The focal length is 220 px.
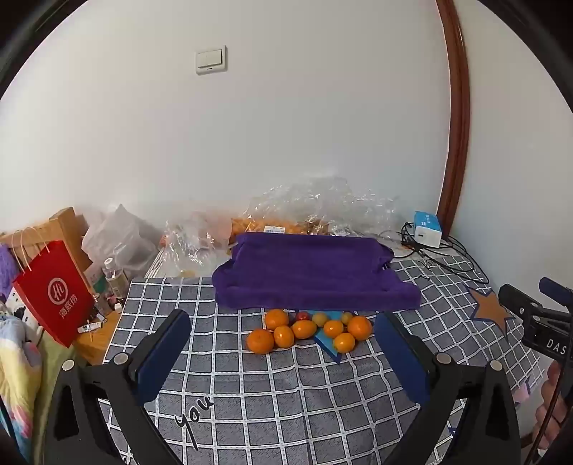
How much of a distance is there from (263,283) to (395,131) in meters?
0.59

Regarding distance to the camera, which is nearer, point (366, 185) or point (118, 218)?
point (118, 218)

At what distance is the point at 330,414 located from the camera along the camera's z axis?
8.70 inches

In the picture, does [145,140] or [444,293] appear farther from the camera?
[145,140]

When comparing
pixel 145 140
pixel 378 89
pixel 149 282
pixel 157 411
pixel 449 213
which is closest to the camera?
pixel 157 411

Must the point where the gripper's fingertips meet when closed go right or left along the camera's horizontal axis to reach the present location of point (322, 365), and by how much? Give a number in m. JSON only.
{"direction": "right", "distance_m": 0.059}

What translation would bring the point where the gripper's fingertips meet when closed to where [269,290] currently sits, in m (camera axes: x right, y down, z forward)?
(-0.024, 0.038, 0.247)

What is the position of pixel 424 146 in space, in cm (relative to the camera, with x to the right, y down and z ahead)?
(47.0, -34.1, 56.5)

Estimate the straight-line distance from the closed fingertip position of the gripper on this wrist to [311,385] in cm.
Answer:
20.6

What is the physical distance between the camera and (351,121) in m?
0.54

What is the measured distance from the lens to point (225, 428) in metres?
0.20

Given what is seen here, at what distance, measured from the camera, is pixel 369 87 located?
47.5 centimetres

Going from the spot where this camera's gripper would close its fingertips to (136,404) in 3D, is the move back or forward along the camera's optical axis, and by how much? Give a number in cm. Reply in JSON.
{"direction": "back", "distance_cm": 8.8}

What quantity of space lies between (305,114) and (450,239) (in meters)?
0.65

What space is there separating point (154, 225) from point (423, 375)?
0.79 m

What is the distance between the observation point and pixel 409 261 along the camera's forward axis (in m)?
0.49

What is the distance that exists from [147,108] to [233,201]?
415 mm

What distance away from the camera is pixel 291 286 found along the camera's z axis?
42.9 cm

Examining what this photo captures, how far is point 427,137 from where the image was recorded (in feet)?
1.79

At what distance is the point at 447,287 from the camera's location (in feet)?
1.33

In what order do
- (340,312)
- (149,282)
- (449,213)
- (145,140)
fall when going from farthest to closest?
(449,213) → (145,140) → (149,282) → (340,312)

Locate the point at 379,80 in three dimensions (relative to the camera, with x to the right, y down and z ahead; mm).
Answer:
(283, -495, 460)

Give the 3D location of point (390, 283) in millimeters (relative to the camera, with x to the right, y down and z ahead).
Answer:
(215, 70, 399)

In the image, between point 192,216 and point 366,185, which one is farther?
point 366,185

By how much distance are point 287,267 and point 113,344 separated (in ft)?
1.30

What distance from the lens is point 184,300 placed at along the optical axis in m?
0.40

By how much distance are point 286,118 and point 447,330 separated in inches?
24.87
